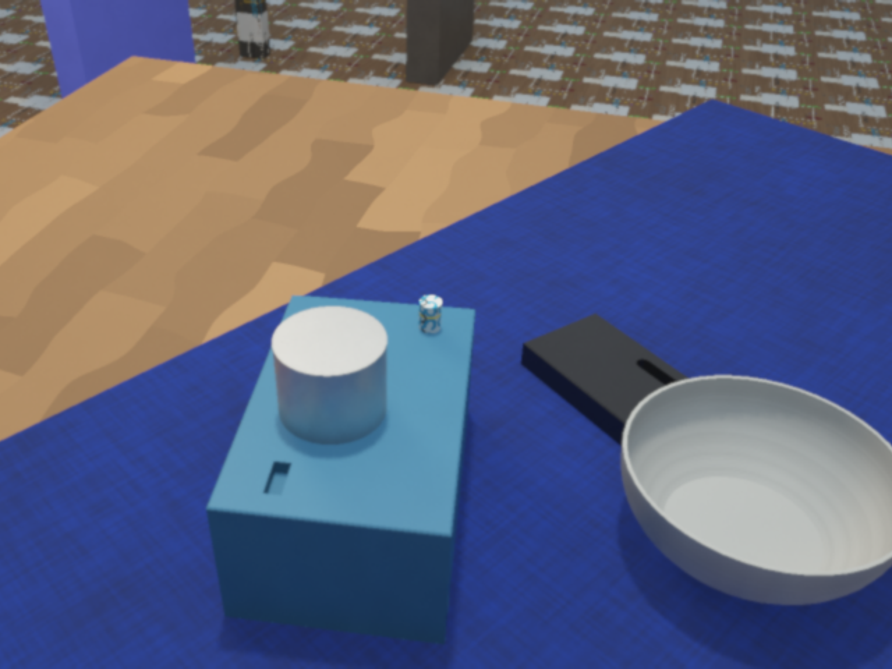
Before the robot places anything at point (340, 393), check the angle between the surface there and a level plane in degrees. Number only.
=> 90
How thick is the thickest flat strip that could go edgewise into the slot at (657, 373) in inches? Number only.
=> 0.2
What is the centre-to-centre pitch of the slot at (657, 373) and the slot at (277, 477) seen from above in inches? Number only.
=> 6.4
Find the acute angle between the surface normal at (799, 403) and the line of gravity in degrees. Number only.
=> 86
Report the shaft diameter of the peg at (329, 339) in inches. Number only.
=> 1.3
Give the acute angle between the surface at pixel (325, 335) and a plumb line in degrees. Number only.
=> 90
